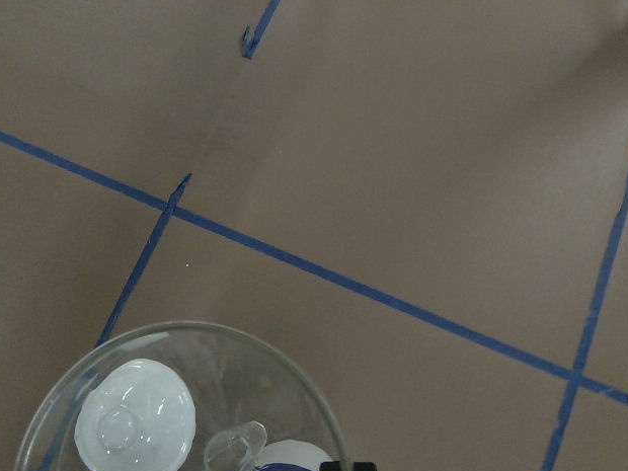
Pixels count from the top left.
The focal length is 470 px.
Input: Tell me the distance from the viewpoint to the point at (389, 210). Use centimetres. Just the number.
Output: 44.3
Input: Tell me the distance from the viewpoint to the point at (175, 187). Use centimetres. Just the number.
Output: 45.4
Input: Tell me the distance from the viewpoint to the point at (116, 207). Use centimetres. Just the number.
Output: 45.3
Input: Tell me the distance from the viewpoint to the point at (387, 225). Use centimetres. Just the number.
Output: 44.0
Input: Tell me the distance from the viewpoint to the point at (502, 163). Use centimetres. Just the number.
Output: 44.8
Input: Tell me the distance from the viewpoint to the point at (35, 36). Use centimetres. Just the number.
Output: 49.2
